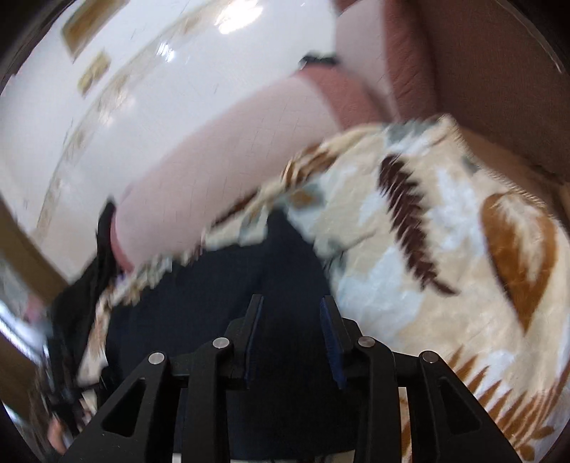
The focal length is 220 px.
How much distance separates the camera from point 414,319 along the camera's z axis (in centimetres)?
14.5

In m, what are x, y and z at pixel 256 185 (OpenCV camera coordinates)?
(-0.059, -0.105, 0.402)

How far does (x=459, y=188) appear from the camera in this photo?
18.7 cm

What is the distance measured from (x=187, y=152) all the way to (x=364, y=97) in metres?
0.39

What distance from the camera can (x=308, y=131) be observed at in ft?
1.19

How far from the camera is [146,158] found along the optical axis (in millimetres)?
575

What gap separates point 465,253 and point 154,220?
560 mm

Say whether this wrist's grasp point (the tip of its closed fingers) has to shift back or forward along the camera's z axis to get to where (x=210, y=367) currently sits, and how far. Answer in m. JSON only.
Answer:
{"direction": "back", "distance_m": 0.067}

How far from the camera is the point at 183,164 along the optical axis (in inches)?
16.06

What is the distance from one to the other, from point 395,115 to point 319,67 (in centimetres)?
20.6

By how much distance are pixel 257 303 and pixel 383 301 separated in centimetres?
11.8

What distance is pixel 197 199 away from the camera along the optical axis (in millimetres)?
419

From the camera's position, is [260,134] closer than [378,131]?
No

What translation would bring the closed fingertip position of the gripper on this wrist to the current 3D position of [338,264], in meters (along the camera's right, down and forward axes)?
(0.052, -0.013, 0.097)

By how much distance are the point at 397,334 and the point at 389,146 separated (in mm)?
256

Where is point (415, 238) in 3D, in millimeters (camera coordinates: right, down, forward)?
(130, -3, 195)

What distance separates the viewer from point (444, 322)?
0.13 m

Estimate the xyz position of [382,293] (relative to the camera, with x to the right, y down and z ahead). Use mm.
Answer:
(84, 46, 177)

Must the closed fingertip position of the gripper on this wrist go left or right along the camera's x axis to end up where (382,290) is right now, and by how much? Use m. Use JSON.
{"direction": "right", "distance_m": 0.083}

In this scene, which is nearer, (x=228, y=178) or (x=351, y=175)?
(x=351, y=175)

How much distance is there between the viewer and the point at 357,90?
35.5 centimetres

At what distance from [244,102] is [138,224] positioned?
0.38m

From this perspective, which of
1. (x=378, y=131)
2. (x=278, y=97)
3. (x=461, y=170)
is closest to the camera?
(x=461, y=170)

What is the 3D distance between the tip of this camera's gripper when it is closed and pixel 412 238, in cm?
14.9

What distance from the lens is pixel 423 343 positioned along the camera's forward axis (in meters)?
0.13

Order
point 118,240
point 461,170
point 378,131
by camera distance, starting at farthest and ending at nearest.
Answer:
point 118,240 → point 378,131 → point 461,170

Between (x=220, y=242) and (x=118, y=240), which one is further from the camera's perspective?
(x=118, y=240)
